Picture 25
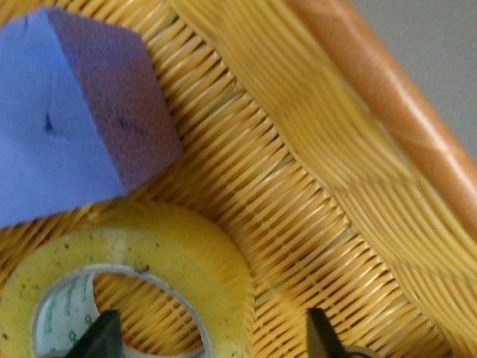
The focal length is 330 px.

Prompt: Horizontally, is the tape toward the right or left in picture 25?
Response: left

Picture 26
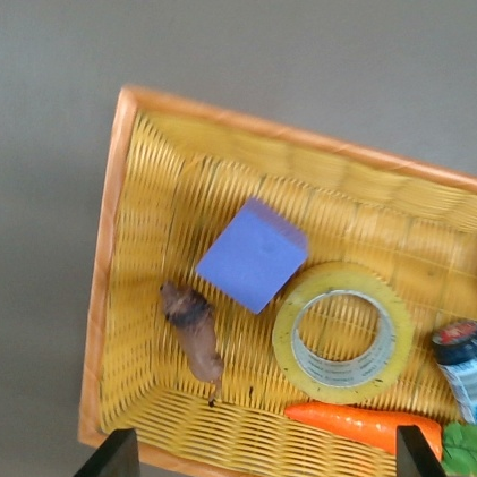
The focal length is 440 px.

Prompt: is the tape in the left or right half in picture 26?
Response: right

